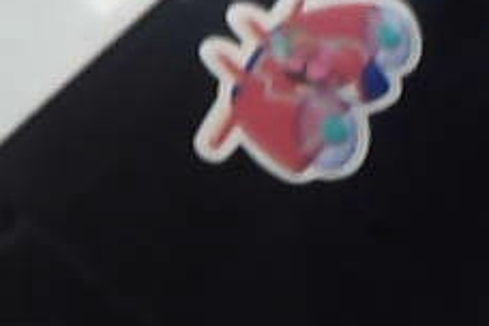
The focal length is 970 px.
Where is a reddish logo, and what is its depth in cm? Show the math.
Pixel: (316, 61)
Endpoints: (218, 79), (400, 88)
Apparent size = sqrt((400 - 218)**2 + (88 - 79)**2) = 182 px
Physical size ~ 3.4 cm
Distance from the camera = focal length * physical size / apparent size = 970 * 3.4 / 182 = 18.1 cm
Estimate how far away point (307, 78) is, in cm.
17.0
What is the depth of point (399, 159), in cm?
16.9
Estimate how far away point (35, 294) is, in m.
0.132
